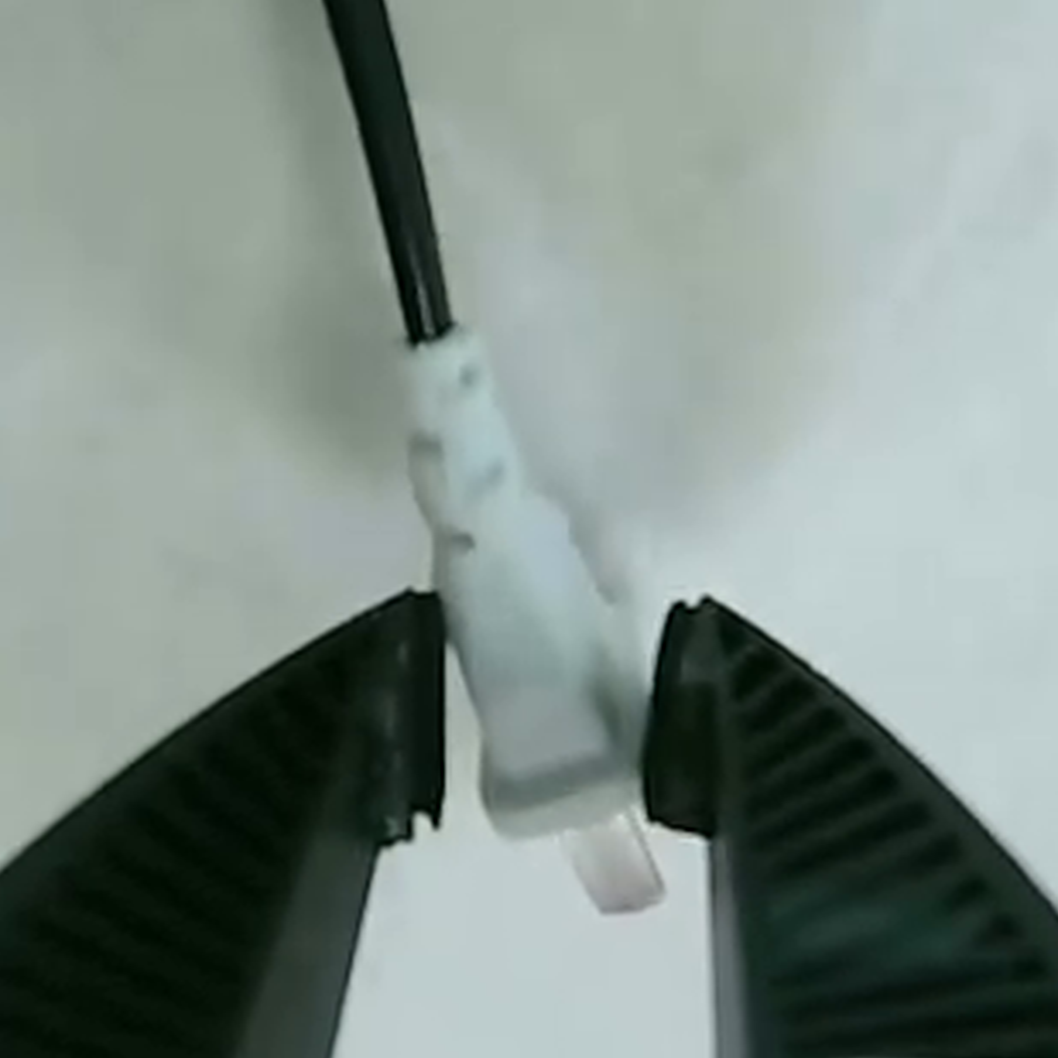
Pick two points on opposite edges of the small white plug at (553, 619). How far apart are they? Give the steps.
Actual size ≈ 1.4 cm
Opposite edges: (452, 641), (609, 607)
Apparent size = √((609 - 452)² + (641 - 607)²) = 161 px
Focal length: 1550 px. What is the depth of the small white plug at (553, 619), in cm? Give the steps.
Distance = focal length × actual size / apparent size = 1550 × 1.4 / 161 = 13.5 cm
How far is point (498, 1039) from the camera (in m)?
0.165
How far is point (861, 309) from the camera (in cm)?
12.5
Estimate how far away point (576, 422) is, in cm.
13.0
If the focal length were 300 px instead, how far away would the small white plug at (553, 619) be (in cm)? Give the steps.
Distance = focal length × actual size / apparent size = 300 × 1.4 / 161 = 2.6 cm
